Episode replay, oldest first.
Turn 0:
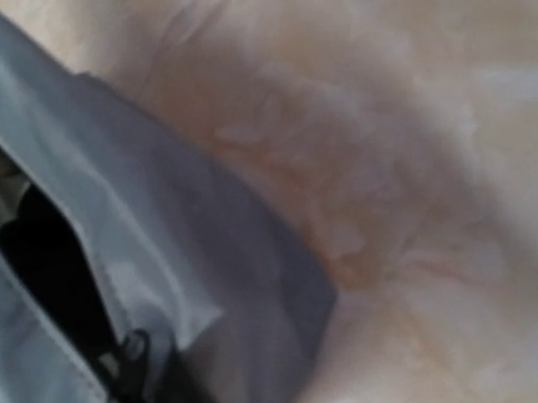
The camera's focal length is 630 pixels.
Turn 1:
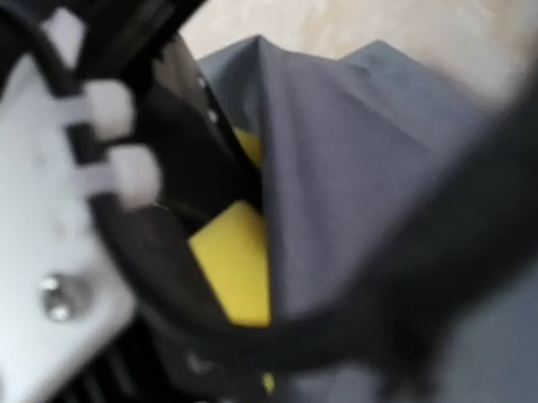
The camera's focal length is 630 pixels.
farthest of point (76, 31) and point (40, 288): point (76, 31)
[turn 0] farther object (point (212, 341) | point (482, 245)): point (482, 245)
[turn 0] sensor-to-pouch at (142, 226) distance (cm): 13.7
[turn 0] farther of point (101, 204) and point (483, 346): point (483, 346)
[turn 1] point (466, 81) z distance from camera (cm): 24.8
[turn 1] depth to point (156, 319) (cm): 8.2
